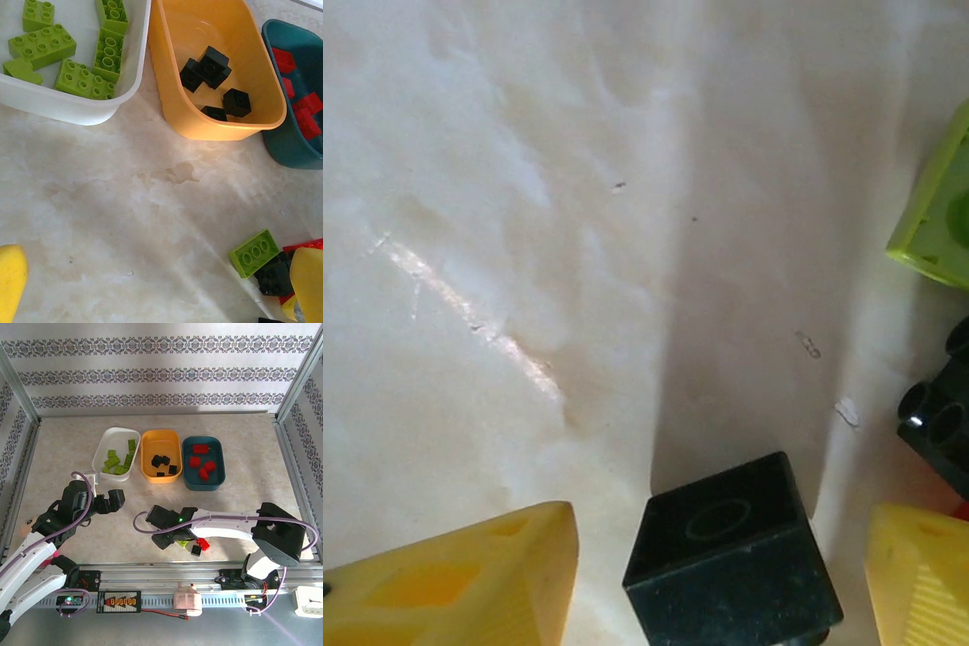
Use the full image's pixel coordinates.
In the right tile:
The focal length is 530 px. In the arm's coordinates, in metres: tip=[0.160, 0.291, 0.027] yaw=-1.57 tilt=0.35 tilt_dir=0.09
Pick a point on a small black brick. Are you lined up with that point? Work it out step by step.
Small black brick: at (731, 571)
Where the gripper would land: (722, 528)
Offset right in the image ≈ 0.002 m
Offset up in the image ≈ 0.000 m
Image right, in the arm's axes = (cos(yaw), sin(yaw)) = (cos(-1.57), sin(-1.57)) = (0.001, -1.000)
Image up, in the arm's axes = (-sin(yaw), cos(yaw)) = (1.000, 0.001)
Move = offset right × image right + offset up × image up = 0.002 × (0.001, -1.000) + 0.000 × (1.000, 0.001) = (0.000, -0.002) m
New position = tip + move = (0.160, 0.291) + (0.000, -0.002) = (0.160, 0.289) m
Distance to move = √(0.000² + (-0.002)²) = 0.002 m
Lined up (within 0.02 m)? 0.002 < 0.02, so yes
